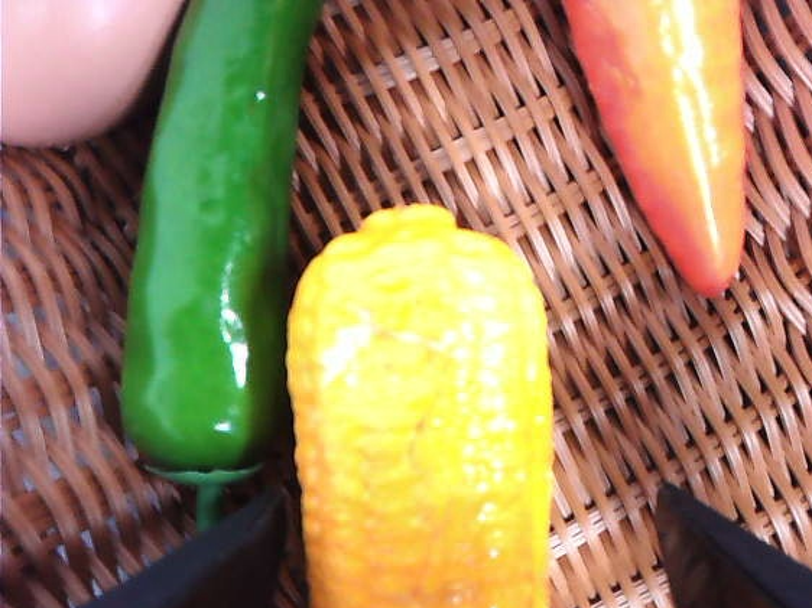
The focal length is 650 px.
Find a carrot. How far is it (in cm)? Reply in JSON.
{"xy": [659, 61], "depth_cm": 12.7}
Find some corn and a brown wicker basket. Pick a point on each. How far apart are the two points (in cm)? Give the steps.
Corn: pixel (419, 361), depth ≈ 10.4 cm
Brown wicker basket: pixel (772, 397), depth ≈ 15.4 cm
Offset across the image ≈ 7.9 cm
Depth offset = 15.4 − 10.4 = 5.0 cm
Straight-line distance = √(offset across the image² + depth offset²) = √(7.9² + 5.0²) = 9.3 cm
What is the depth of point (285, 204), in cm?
13.9
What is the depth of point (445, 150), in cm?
15.6
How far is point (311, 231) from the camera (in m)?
0.155
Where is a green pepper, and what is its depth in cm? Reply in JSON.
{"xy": [204, 368], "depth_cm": 12.3}
